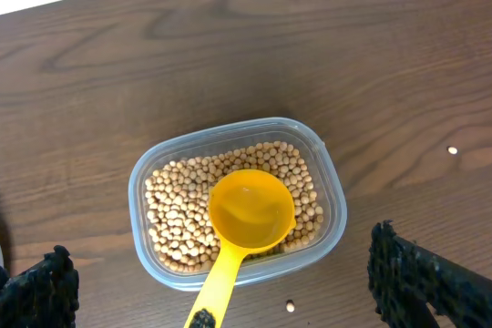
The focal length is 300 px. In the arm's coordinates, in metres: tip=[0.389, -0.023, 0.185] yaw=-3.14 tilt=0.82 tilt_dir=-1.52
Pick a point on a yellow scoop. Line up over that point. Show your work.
Yellow scoop: at (248, 219)
Spot straight below the gripper: (220, 277)
Offset right in the picture ≈ 0.021 m
Offset up in the picture ≈ 0.043 m
Picture right, in the arm's axes = (cos(yaw), sin(yaw)) = (cos(-3.14), sin(-3.14)) = (-1.000, -0.002)
Picture up, in the arm's axes = (-sin(yaw), cos(yaw)) = (0.002, -1.000)
Move = offset right · picture right + offset up · picture up = 0.021 · (-1.000, -0.002) + 0.043 · (0.002, -1.000) = (-0.021, -0.043) m
Target = tip + move = (0.389, -0.023) + (-0.021, -0.043) = (0.368, -0.066) m
Length of the move = √((-0.021)² + (-0.043)²) = 0.048 m
Lined up before moving (within 0.02 m)? 0.048 ≥ 0.02, so no
